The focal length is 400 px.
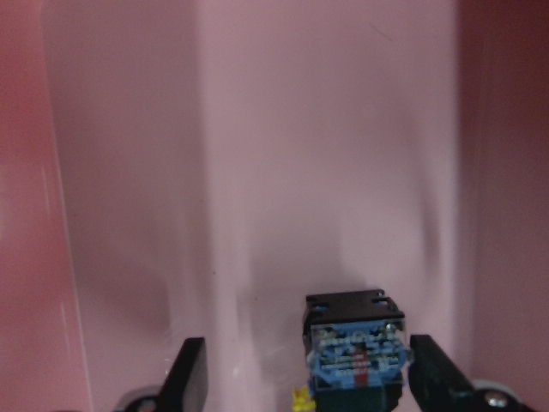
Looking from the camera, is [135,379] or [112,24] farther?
[135,379]

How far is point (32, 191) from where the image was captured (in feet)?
0.493

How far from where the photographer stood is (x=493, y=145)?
6.10 inches

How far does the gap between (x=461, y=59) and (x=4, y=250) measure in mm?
178

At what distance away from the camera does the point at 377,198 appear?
15.8 cm

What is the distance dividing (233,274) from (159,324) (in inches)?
1.50

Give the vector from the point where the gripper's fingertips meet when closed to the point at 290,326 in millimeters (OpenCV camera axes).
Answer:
(-6, -8, 7)

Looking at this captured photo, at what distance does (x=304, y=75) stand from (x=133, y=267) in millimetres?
103

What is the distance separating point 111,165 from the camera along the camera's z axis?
15.7 centimetres

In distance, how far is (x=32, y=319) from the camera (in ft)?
0.485

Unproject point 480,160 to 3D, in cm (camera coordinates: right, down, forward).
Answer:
(8.0, -1.9, 15.6)

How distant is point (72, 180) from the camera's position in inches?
6.22

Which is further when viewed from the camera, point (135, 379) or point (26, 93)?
point (135, 379)

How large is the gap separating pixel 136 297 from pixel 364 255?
9.5 centimetres

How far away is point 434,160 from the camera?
15.6 centimetres

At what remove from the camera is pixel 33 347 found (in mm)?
148

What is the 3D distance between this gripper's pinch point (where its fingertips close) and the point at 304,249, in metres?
0.041

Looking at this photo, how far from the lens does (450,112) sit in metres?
0.153

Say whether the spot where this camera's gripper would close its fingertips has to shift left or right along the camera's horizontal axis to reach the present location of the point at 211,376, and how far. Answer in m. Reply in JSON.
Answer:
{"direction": "left", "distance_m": 0.040}

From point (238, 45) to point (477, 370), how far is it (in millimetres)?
166

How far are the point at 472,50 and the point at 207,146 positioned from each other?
107 mm

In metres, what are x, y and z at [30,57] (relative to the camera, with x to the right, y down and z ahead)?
(-0.093, -0.057, 0.150)

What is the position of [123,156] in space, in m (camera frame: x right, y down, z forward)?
(-0.060, -0.020, 0.156)
